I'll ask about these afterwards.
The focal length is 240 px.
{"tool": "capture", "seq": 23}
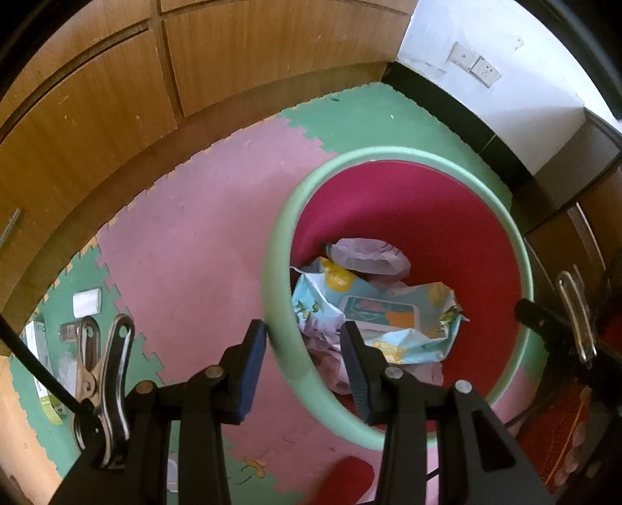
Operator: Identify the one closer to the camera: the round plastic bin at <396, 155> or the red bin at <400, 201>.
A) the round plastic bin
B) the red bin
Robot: A) the round plastic bin
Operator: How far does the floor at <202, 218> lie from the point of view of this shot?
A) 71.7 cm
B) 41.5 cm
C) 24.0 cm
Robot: B) 41.5 cm
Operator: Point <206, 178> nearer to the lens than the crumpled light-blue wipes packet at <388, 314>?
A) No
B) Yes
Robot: A) No
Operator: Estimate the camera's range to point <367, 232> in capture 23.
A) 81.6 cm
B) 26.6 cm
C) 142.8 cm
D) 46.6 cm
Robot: B) 26.6 cm
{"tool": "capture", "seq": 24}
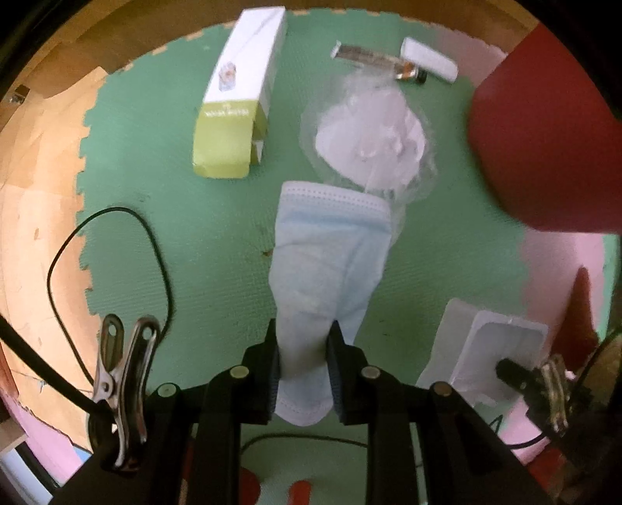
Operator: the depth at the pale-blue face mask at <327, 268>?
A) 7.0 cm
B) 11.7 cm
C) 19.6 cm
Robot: B) 11.7 cm
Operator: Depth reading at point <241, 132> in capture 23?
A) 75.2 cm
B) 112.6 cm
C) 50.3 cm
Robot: C) 50.3 cm
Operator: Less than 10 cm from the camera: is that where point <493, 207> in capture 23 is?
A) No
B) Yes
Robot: A) No
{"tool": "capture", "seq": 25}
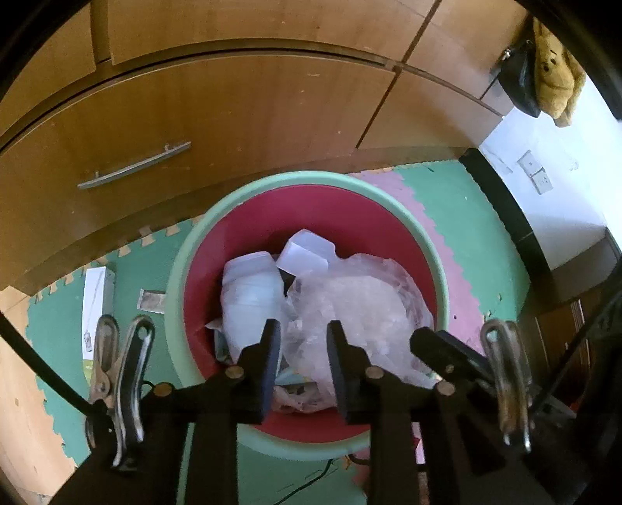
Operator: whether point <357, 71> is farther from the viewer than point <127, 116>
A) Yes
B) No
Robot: A) Yes
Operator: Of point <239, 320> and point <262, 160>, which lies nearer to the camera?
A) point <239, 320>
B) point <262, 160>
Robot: A) point <239, 320>
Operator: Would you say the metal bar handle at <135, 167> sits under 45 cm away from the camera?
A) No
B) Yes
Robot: B) Yes
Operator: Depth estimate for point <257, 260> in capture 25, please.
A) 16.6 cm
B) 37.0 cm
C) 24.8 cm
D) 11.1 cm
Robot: C) 24.8 cm
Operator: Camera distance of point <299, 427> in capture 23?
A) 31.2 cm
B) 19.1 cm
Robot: A) 31.2 cm
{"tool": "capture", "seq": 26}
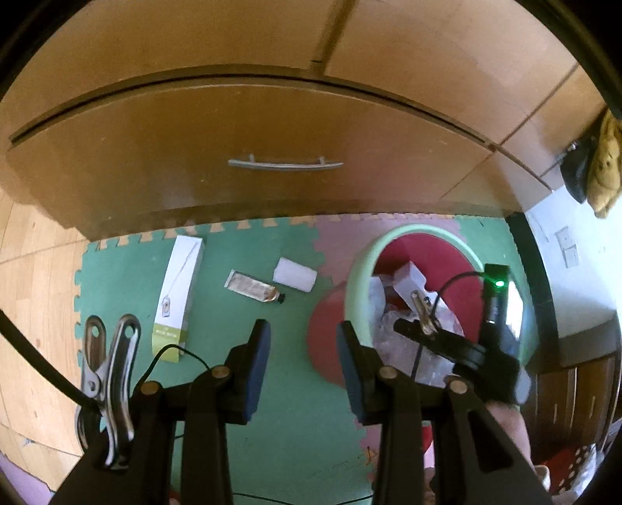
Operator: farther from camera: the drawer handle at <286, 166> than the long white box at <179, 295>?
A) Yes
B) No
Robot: B) No
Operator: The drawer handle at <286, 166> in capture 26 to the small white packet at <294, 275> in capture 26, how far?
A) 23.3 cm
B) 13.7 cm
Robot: A) 23.3 cm
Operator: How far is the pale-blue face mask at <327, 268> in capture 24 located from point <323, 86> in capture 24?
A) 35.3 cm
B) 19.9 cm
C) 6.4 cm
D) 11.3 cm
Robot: B) 19.9 cm
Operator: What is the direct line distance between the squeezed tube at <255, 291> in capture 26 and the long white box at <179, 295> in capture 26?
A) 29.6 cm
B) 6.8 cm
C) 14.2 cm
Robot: C) 14.2 cm
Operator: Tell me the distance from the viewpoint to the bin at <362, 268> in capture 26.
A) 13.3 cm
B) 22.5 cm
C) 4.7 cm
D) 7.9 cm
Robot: B) 22.5 cm
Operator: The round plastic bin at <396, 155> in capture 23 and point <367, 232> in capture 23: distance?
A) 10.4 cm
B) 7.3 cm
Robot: A) 10.4 cm
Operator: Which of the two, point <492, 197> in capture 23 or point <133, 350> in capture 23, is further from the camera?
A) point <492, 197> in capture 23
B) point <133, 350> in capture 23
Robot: B) point <133, 350> in capture 23
